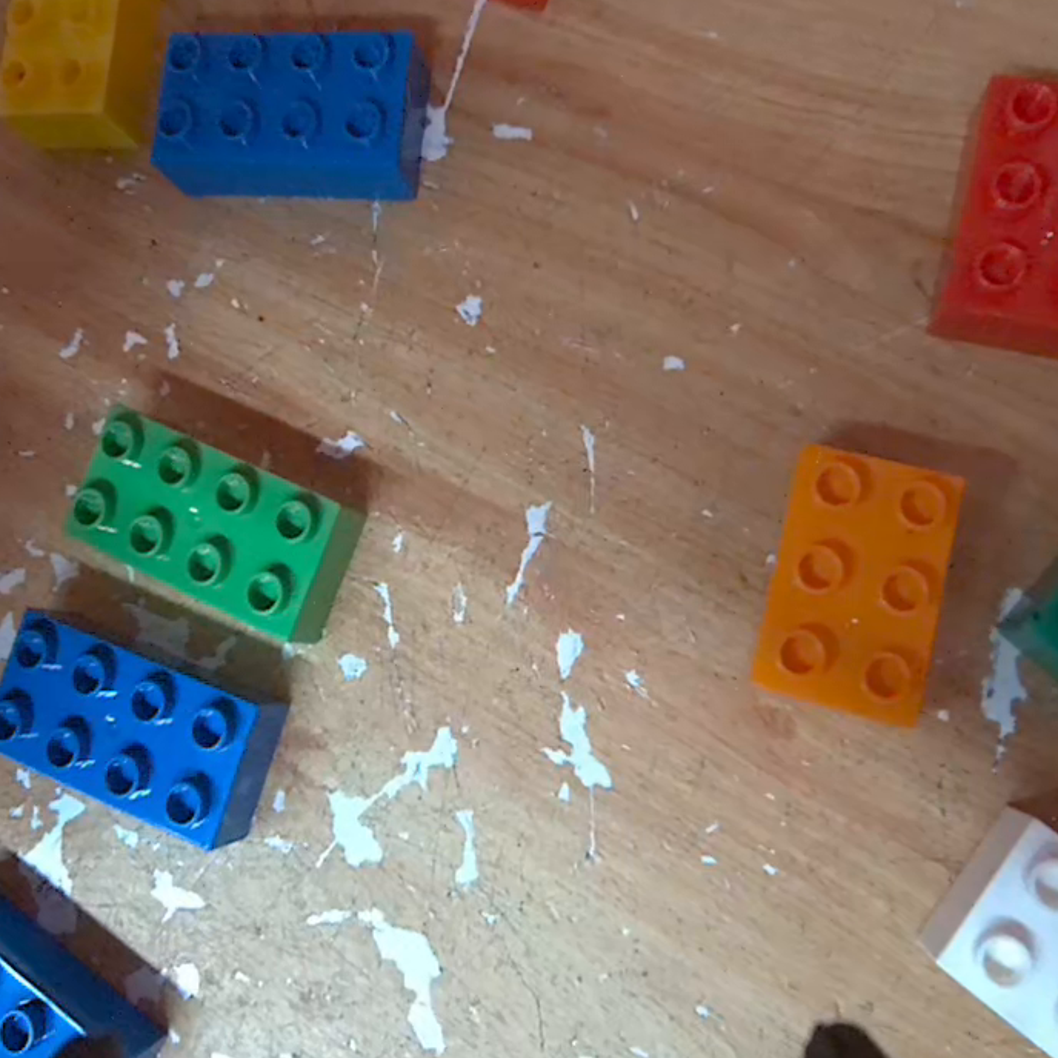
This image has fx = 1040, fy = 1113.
From one end to the other, the lego is roughly 6.7 centimeters.
The depth at the lego is 23.9 centimeters.
